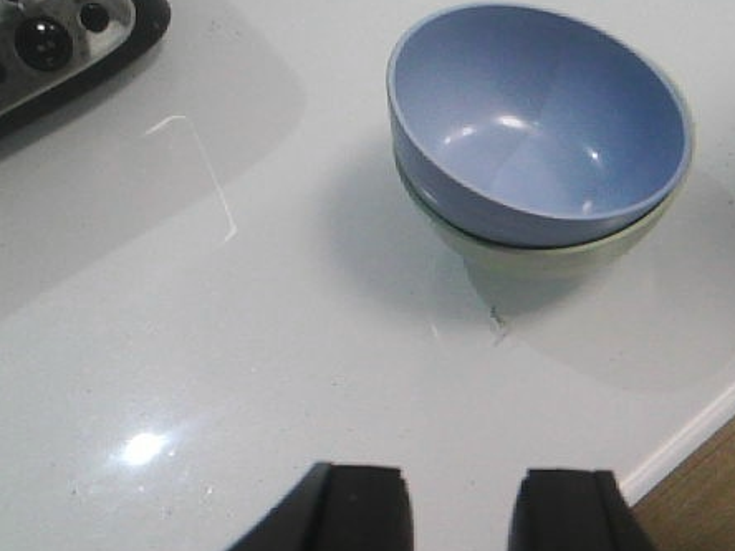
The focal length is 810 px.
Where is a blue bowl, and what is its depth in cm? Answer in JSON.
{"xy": [542, 138], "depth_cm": 41.0}
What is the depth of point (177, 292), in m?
0.41
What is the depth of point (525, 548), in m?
0.10
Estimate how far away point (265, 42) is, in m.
0.49
